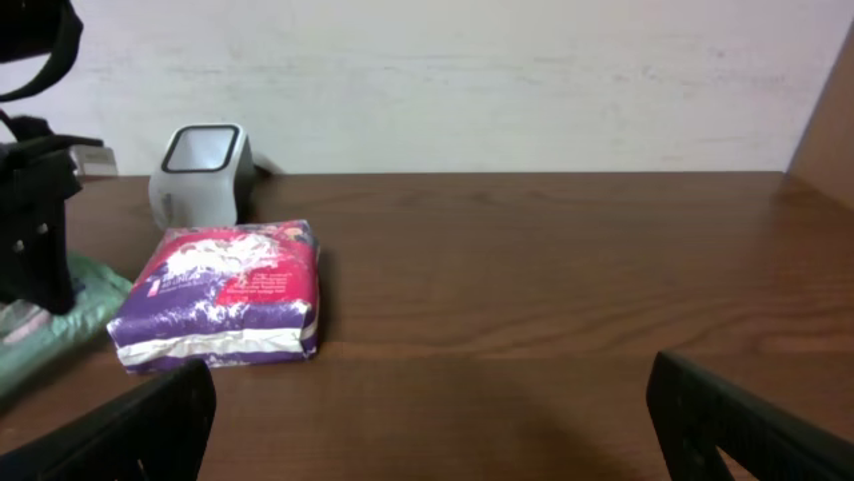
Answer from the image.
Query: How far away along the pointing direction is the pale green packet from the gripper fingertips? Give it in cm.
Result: 17.3 cm.
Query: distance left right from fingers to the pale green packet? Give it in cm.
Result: 27.0 cm to the left.
